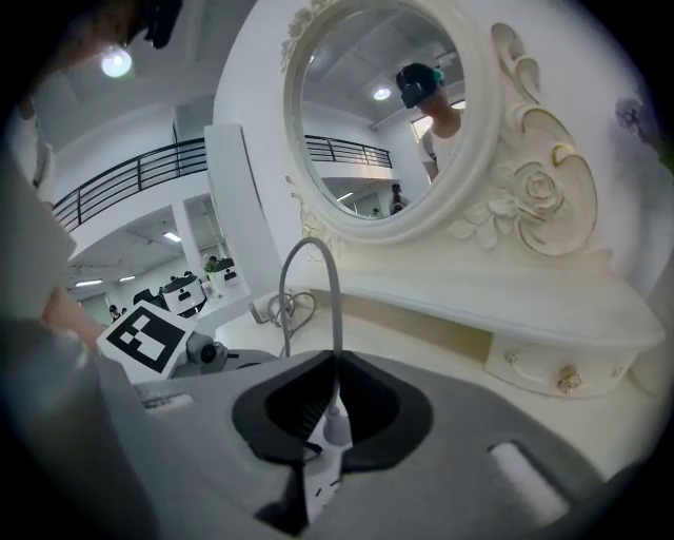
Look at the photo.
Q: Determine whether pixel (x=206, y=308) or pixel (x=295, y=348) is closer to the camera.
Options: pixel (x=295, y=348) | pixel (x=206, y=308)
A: pixel (x=295, y=348)
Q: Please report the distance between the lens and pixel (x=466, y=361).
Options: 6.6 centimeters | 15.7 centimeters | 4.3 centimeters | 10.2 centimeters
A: 15.7 centimeters
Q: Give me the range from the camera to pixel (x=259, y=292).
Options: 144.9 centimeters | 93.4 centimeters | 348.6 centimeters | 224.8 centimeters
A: 93.4 centimeters
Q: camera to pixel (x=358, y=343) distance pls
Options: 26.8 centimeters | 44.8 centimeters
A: 26.8 centimeters
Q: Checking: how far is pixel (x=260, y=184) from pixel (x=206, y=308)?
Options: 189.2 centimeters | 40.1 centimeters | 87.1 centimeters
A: 87.1 centimeters
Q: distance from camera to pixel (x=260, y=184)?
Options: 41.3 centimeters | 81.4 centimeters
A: 81.4 centimeters
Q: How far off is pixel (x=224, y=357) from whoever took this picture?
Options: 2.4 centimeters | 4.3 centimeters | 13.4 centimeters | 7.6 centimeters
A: 13.4 centimeters
